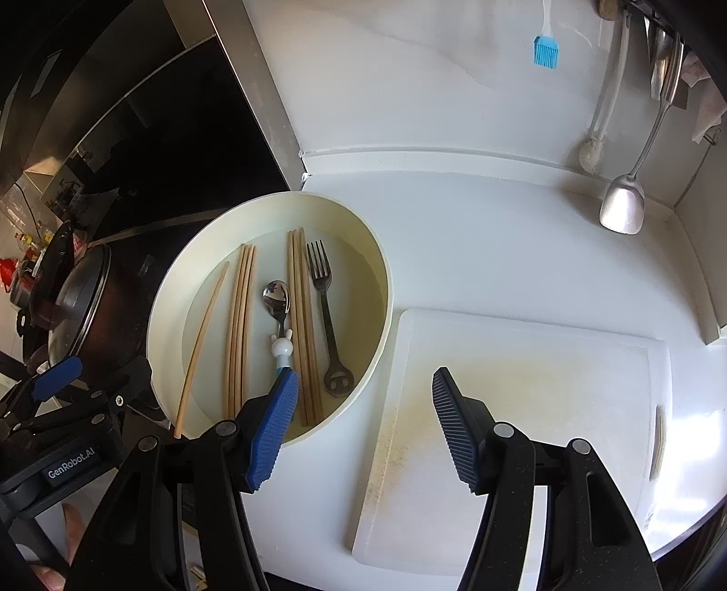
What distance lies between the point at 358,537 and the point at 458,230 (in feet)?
1.216

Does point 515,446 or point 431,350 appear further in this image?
point 431,350

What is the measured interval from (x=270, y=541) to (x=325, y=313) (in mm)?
267

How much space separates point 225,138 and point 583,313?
20.18 inches

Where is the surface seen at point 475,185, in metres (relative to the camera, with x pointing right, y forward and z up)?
(0.167, 0.368, 0.188)

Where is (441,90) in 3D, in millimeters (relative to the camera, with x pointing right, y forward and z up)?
(100, 274, 290)

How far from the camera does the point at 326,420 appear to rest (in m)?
0.192

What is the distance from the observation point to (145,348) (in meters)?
0.282

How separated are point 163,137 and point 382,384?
465 mm

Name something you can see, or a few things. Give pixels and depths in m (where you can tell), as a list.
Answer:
- metal ladle (623,209)
- white brush (590,153)
- blue brush (545,49)
- white cutting board (522,409): 0.228 m
- spoon (277,299): 0.287 m

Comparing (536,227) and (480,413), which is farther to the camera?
(536,227)

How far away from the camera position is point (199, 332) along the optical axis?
0.309m

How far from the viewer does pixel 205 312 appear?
1.050 feet

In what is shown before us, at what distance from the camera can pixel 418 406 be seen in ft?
0.821

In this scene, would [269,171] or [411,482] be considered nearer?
[411,482]

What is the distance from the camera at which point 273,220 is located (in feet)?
1.107

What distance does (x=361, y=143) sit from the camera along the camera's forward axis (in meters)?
0.379

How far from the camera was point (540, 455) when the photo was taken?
0.064 m
